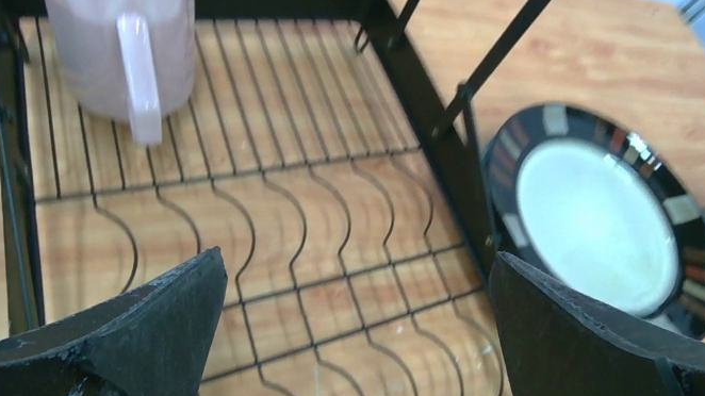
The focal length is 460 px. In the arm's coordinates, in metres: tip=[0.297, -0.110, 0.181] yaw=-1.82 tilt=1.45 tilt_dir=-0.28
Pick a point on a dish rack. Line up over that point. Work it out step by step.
Dish rack: at (311, 170)
Where the gripper would land: (276, 371)
Error right in the picture: about 0.011 m
Error up in the picture: about 0.156 m
Picture right, in the arm's axes = (cos(yaw), sin(yaw)) = (cos(-1.82), sin(-1.82)) = (-0.247, -0.969)
Picture up, in the arm's axes = (-sin(yaw), cos(yaw)) = (0.969, -0.247)
Move = error right * picture right + error up * picture up = 0.011 * (-0.247, -0.969) + 0.156 * (0.969, -0.247) = (0.148, -0.049) m
New position = tip + move = (0.297, -0.110) + (0.148, -0.049) = (0.445, -0.159) m
Distance to move = sqrt(0.148^2 + (-0.049)^2) = 0.156 m
Lined up before moving (within 0.02 m)? 0.156 >= 0.02, so no
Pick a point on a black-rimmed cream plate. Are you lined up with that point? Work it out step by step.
Black-rimmed cream plate: at (600, 213)
Where the gripper would land: (276, 371)
Error right in the picture: about 0.258 m
Error up in the picture: about 0.142 m
Picture right, in the arm's axes = (cos(yaw), sin(yaw)) = (cos(-1.82), sin(-1.82)) = (-0.247, -0.969)
Picture up, in the arm's axes = (-sin(yaw), cos(yaw)) = (0.969, -0.247)
Move = error right * picture right + error up * picture up = 0.258 * (-0.247, -0.969) + 0.142 * (0.969, -0.247) = (0.074, -0.285) m
New position = tip + move = (0.297, -0.110) + (0.074, -0.285) = (0.371, -0.395) m
Distance to move = sqrt(0.074^2 + (-0.285)^2) = 0.294 m
Lined up (within 0.02 m)? 0.294 >= 0.02, so no
